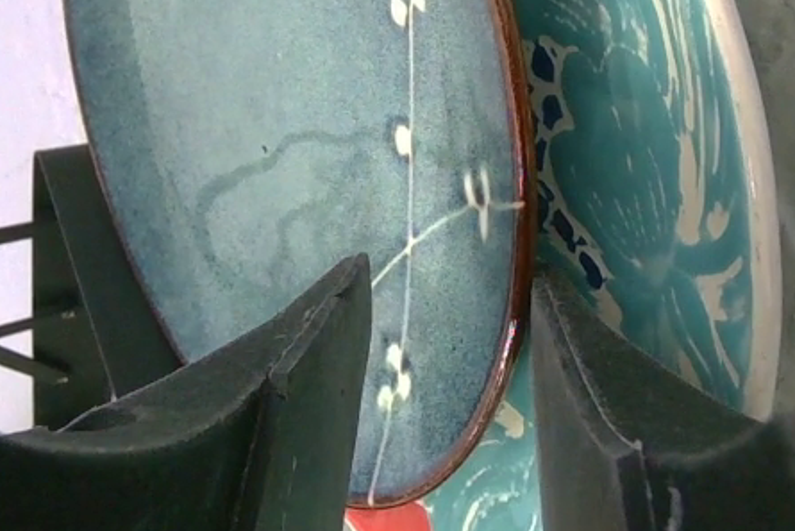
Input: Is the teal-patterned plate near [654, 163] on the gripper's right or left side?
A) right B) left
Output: A
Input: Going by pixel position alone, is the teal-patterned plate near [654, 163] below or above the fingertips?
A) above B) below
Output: A
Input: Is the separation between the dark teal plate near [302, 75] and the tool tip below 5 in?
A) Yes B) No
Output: A
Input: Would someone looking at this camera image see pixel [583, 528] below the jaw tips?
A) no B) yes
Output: B
